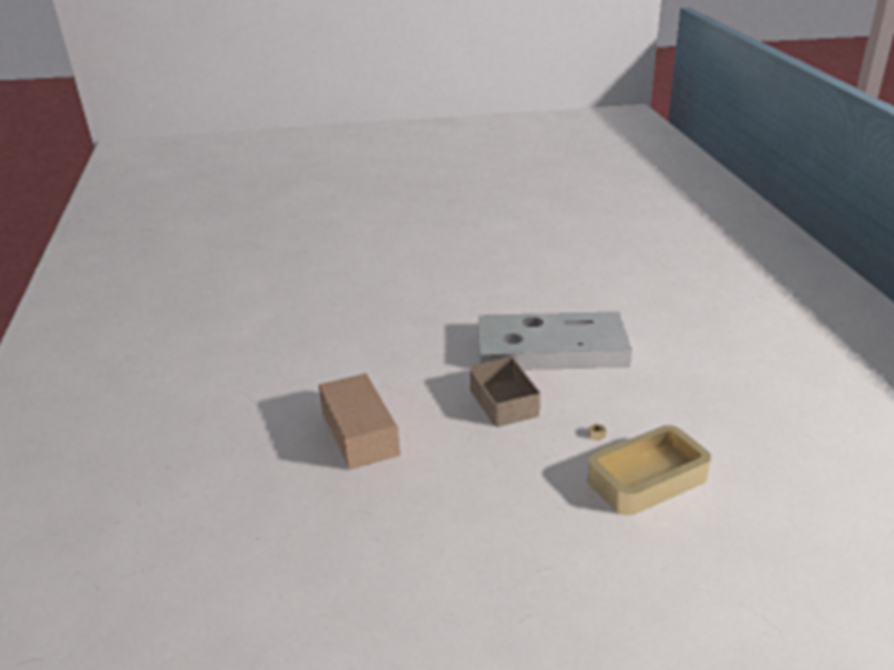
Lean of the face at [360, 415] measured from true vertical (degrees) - 90°
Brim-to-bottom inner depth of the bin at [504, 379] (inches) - 1.0 inches
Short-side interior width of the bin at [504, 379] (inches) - 1.9 inches
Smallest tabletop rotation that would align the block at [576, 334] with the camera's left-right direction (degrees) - 0°
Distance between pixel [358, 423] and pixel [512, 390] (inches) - 7.1 inches
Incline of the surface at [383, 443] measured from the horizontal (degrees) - 90°
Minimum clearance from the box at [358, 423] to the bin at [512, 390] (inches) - 3.9 inches
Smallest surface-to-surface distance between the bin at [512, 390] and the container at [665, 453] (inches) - 3.9 inches
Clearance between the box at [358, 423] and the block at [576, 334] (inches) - 5.0 inches
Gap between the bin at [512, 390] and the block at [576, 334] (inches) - 0.6 inches
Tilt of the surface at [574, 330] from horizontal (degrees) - 2°
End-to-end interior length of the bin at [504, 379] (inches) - 2.8 inches
